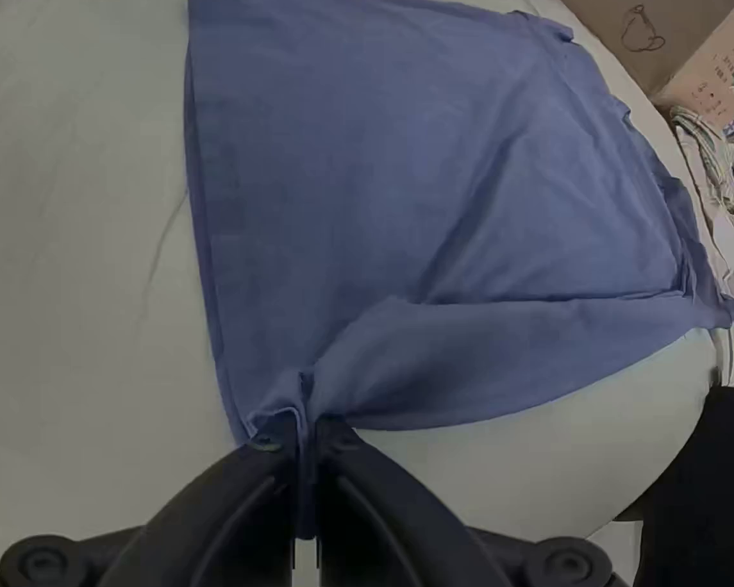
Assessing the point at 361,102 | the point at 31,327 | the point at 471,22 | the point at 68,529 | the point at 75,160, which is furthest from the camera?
the point at 471,22

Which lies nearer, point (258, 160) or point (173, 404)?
point (173, 404)

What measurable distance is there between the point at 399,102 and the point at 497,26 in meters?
0.279

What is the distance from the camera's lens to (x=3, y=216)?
0.432ft

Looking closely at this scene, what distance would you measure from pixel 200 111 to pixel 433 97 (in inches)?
7.65

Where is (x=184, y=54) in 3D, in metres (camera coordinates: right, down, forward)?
(-0.137, -0.186, 0.217)

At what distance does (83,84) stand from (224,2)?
16.3cm

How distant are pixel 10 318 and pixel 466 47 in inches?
18.13

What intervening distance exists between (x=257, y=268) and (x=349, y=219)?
0.065m

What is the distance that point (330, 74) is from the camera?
25.3cm

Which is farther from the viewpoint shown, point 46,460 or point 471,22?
point 471,22

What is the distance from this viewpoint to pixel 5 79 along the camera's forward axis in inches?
6.07

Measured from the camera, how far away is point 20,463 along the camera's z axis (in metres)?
0.103

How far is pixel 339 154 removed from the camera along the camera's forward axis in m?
0.227

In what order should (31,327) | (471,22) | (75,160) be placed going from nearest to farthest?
(31,327) < (75,160) < (471,22)

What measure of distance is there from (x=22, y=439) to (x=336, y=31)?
37.9 centimetres

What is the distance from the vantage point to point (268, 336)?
0.168 meters

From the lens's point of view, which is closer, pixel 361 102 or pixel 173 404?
pixel 173 404

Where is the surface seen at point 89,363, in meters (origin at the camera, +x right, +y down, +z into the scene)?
(-0.125, 0.036, 0.133)

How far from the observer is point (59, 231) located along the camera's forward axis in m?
0.144

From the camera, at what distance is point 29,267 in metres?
0.132

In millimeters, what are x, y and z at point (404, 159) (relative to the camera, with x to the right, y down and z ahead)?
(28, -94, 246)

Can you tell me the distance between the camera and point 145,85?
7.67 inches
